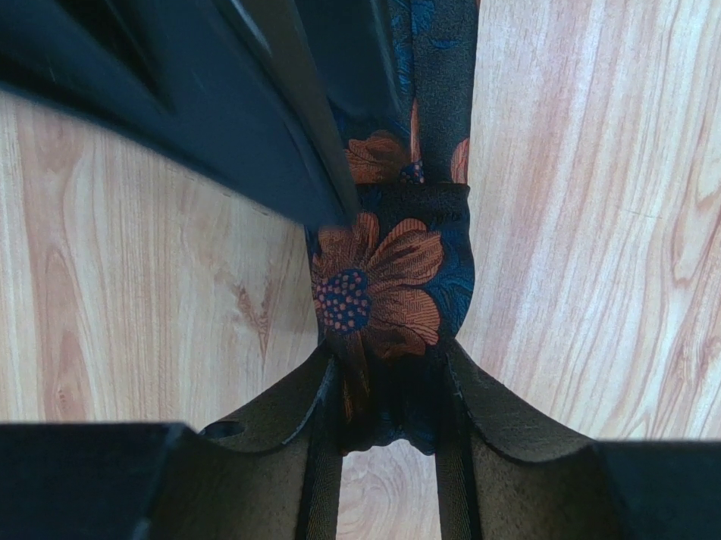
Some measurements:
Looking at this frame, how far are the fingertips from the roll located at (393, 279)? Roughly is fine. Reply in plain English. The roll located at (393, 279) lies roughly 0.03 m from the fingertips.
